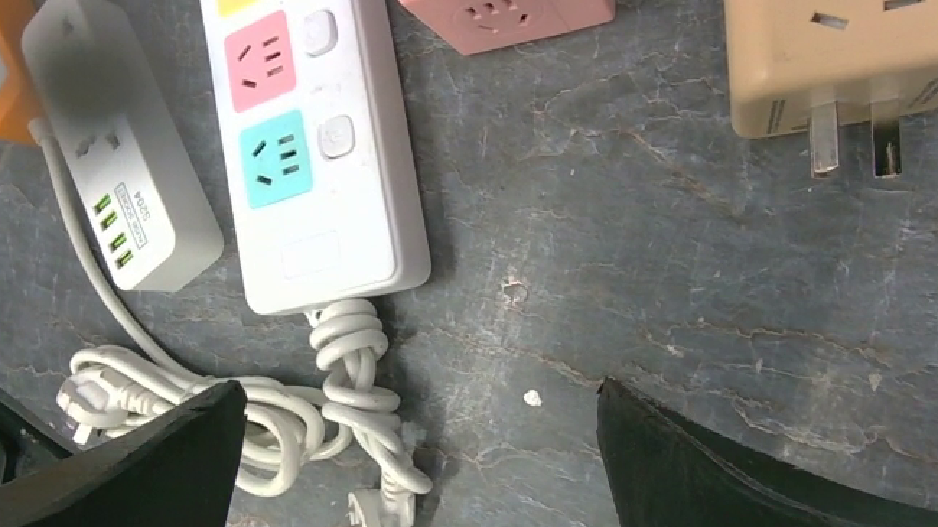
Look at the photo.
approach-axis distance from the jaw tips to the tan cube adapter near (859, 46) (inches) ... 2
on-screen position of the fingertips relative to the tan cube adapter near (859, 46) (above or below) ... below
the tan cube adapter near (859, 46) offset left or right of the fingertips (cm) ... 10 right
